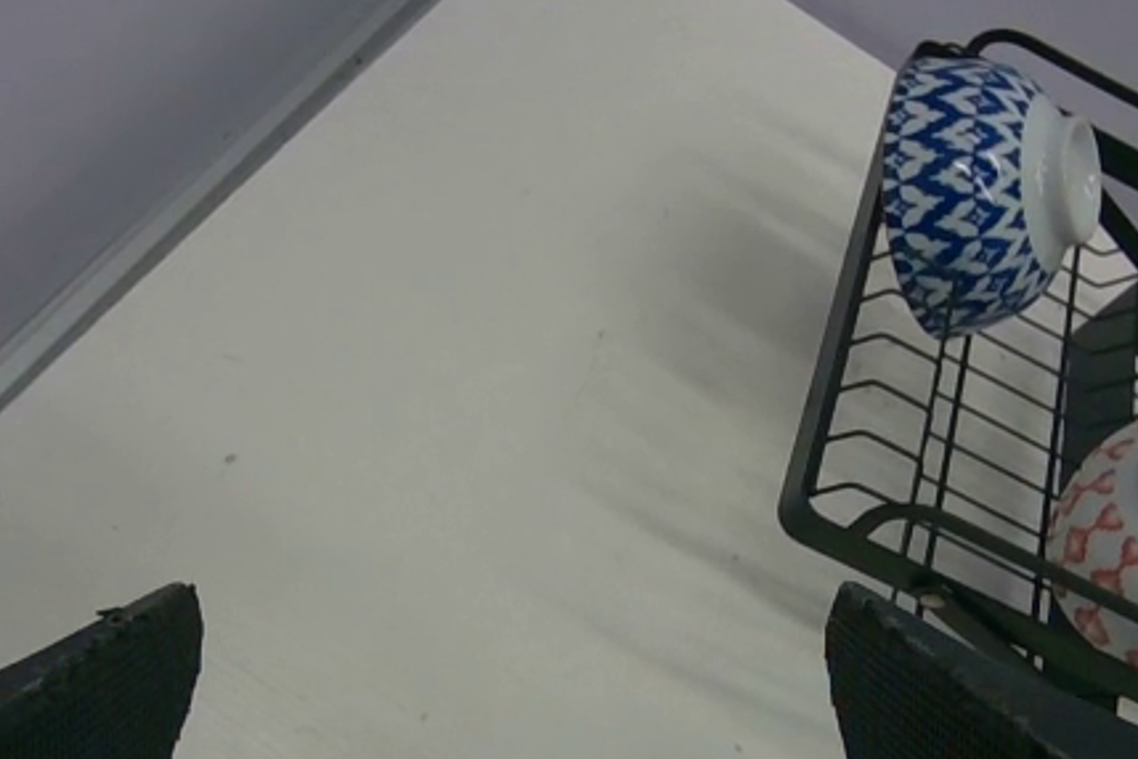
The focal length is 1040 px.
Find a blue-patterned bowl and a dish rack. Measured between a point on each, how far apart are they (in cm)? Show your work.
Blue-patterned bowl: at (993, 176), depth: about 37.6 cm
Dish rack: at (1051, 383), depth: about 57.0 cm
Difference in the image plane: about 12.7 cm
Depth difference = 57.0 - 37.6 = 19.4 cm
Total distance = sqrt(difference in the image plane^2 + depth difference^2) = sqrt(12.7^2 + 19.4^2) = 23.2 cm
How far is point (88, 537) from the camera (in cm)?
39.9
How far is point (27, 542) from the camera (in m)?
0.392
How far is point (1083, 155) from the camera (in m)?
0.395
